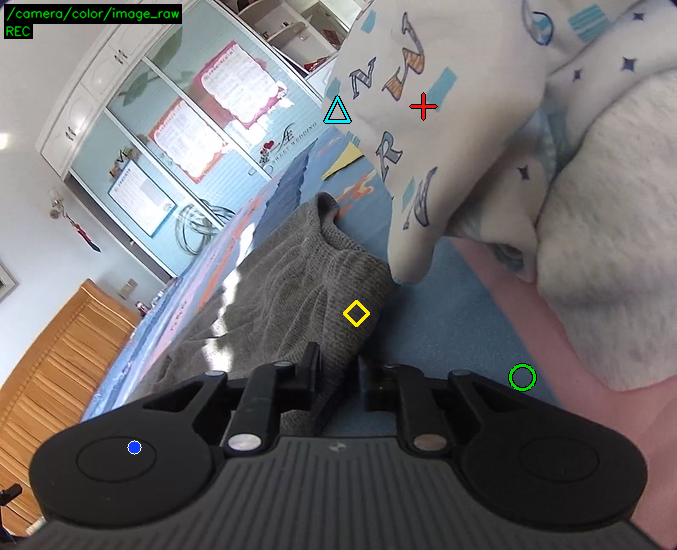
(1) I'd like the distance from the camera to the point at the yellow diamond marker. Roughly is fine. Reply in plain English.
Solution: 14 cm.
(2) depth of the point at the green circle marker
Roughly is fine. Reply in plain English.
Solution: The depth is 10 cm.
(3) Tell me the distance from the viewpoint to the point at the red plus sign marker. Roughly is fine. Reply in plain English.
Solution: The point at the red plus sign marker sits about 8 cm away.
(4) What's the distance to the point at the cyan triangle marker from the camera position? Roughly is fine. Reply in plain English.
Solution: 15 cm.
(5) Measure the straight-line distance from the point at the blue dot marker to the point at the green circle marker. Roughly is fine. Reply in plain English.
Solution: ~12 cm
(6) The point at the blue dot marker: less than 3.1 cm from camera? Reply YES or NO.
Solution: NO
